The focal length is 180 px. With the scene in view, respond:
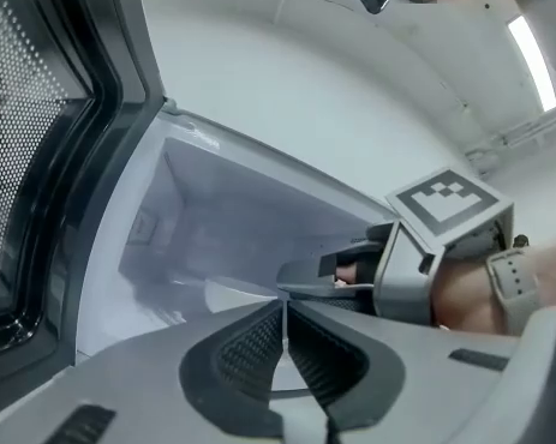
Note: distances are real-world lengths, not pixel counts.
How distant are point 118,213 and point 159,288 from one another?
0.603ft

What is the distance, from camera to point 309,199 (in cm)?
19.3

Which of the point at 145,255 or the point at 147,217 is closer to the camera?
the point at 147,217

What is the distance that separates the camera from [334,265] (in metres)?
0.134

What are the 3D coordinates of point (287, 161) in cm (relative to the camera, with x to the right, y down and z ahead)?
(1.0, -6.3, 18.0)

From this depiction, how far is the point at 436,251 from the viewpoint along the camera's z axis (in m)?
0.076

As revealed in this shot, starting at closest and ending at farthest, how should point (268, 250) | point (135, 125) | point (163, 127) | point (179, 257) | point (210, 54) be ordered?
point (135, 125)
point (163, 127)
point (179, 257)
point (268, 250)
point (210, 54)

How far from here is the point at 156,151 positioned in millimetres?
137

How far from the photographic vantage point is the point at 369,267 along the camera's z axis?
124mm

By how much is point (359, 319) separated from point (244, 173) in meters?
0.153

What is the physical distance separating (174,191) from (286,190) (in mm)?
186

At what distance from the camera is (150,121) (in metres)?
0.121

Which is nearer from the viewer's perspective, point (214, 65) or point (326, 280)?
point (326, 280)

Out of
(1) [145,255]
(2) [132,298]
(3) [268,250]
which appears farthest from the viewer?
(3) [268,250]

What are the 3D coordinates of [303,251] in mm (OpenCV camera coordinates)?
(57, 67, 406)

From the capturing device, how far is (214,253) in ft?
1.291

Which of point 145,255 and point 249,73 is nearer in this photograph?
point 145,255

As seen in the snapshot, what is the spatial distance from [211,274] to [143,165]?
0.309m

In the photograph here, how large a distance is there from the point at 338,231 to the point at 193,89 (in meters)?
1.139

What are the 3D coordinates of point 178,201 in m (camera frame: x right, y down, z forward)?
(-0.185, -0.038, 0.310)

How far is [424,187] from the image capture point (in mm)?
110

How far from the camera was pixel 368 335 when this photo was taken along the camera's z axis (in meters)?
0.063

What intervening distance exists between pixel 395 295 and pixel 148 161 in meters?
0.202
